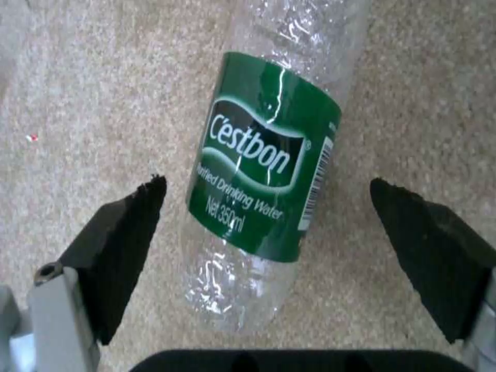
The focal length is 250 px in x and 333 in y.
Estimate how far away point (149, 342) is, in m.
0.21
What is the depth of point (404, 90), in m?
0.13
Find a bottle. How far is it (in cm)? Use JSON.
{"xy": [292, 53], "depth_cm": 10.1}
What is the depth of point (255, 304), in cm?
11.0
